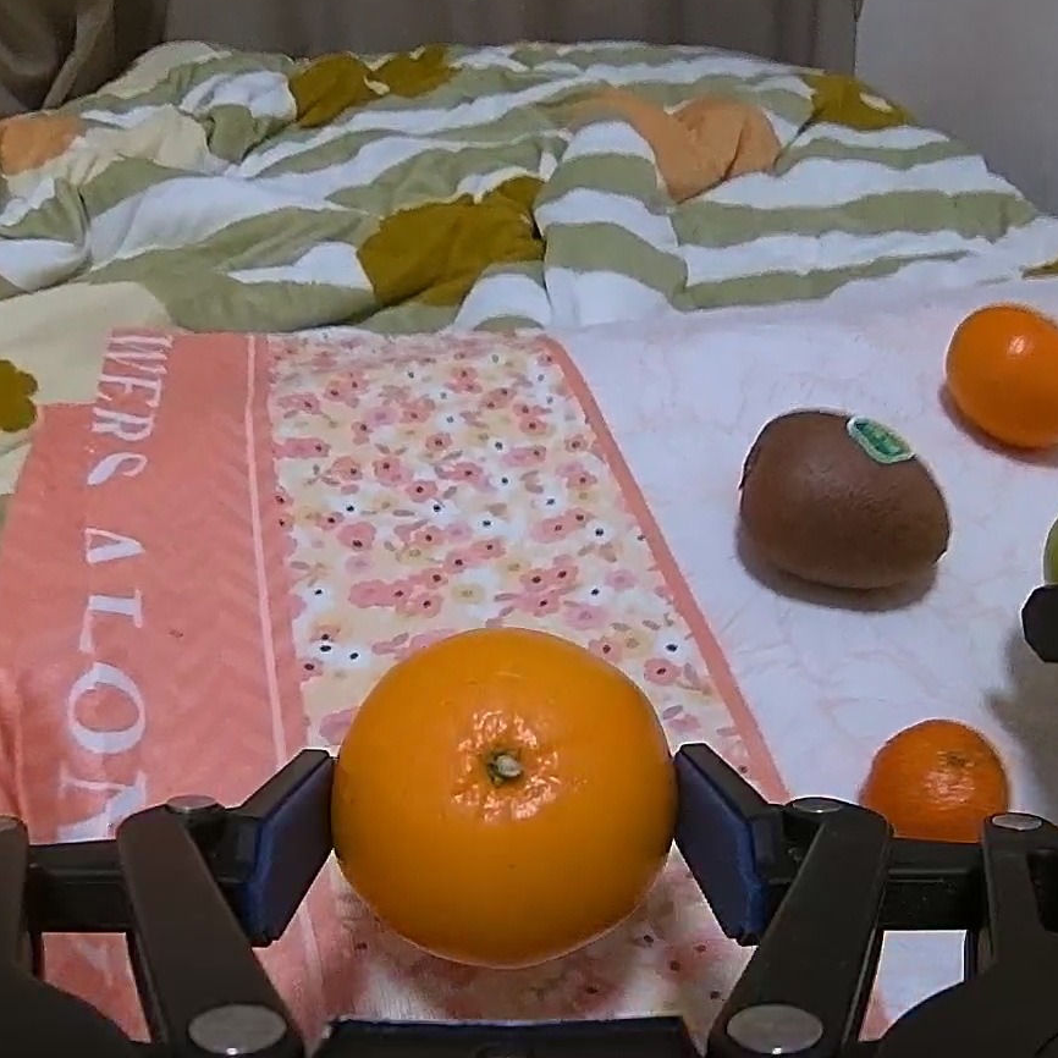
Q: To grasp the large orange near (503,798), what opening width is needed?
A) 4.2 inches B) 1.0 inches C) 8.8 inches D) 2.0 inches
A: D
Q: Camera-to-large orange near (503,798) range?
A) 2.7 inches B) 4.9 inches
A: B
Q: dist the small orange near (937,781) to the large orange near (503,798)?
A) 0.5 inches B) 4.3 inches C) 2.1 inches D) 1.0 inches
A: B
